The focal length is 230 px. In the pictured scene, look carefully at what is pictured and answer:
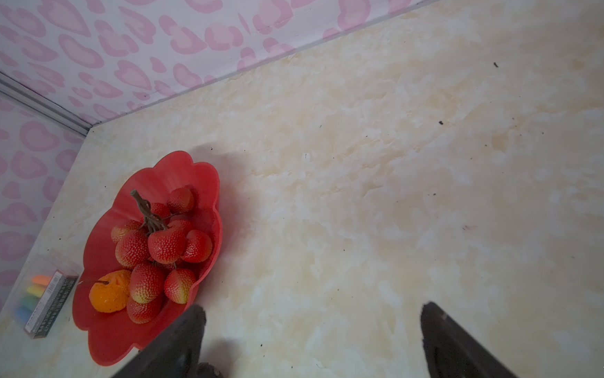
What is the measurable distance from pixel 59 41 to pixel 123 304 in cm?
51.1

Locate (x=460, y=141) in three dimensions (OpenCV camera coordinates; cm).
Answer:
(17.6, -4.9, 25.1)

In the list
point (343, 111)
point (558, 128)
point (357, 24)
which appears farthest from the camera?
point (357, 24)

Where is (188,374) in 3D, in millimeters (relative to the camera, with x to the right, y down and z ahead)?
(-40, 62, 85)

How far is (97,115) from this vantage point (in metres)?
0.659

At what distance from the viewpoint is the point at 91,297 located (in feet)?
1.032

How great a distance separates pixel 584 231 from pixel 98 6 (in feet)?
2.349

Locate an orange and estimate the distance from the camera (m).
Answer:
[109, 296], 0.310 m

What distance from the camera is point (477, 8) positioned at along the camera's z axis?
30.6 cm

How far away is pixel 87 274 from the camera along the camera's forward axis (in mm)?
343

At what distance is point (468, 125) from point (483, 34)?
0.133 meters

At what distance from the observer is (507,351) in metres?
0.179

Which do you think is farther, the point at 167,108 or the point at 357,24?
the point at 167,108

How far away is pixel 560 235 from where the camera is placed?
19.1 centimetres

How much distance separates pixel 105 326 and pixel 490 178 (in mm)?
474

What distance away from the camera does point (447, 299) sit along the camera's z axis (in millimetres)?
206

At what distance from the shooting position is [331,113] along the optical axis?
0.339 meters

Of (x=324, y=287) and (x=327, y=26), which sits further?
(x=327, y=26)
